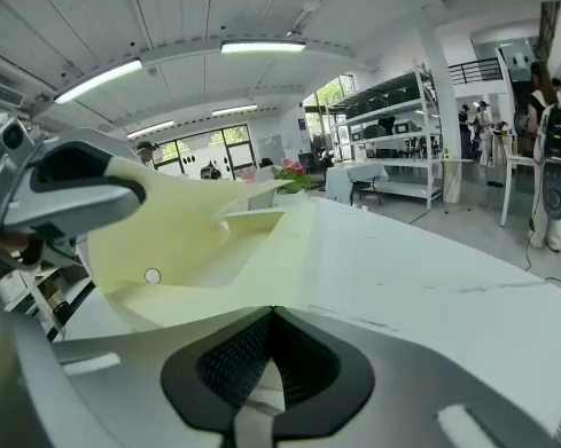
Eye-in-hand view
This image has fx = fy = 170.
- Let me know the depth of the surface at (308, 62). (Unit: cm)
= 272.2
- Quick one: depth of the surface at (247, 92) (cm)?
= 354.1
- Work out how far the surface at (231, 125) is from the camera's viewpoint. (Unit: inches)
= 187.1
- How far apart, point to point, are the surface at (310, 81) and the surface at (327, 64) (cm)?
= 91.7
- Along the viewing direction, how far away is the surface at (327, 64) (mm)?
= 2849
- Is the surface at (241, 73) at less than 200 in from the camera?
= Yes.
